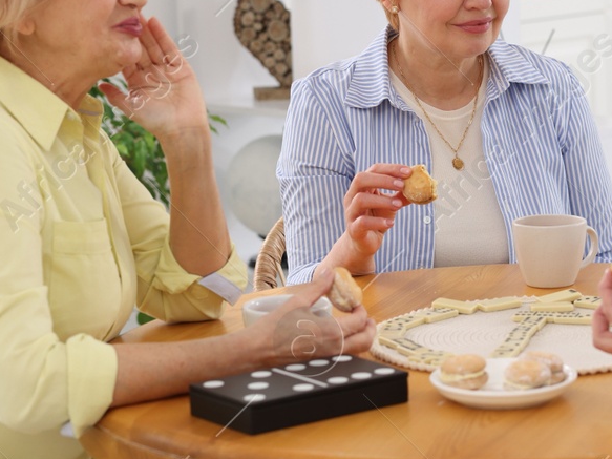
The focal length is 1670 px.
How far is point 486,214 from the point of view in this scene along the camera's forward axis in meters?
2.43

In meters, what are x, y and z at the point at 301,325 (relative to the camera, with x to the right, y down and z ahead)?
(0.00, 0.10, 1.76)

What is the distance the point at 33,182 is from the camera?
181 cm

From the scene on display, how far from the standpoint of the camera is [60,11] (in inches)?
74.1

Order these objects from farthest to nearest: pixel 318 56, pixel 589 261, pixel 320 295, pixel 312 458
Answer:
1. pixel 318 56
2. pixel 589 261
3. pixel 320 295
4. pixel 312 458

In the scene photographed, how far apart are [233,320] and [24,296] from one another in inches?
18.6

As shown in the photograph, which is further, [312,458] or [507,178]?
[507,178]

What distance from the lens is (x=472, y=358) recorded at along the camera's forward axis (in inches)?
66.1

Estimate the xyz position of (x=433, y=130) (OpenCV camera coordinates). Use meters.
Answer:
(0.19, -0.15, 2.49)

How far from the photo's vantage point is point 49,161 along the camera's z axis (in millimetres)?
1874

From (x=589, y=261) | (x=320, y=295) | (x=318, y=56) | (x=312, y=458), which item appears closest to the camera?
(x=312, y=458)

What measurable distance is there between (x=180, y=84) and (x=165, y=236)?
193 mm

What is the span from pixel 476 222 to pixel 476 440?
899 mm

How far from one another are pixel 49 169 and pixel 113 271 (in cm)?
15

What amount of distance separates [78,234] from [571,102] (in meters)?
0.95

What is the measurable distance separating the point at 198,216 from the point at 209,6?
2059mm

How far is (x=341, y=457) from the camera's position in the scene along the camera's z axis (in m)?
1.53

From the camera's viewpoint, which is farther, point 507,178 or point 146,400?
point 507,178

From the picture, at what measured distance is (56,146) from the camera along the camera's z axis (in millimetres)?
1911

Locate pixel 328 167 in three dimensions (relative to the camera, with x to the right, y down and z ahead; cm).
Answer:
(3, -9, 250)

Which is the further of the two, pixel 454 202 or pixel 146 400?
pixel 454 202

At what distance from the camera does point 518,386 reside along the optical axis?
5.42 feet

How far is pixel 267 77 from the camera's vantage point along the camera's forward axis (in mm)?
4179
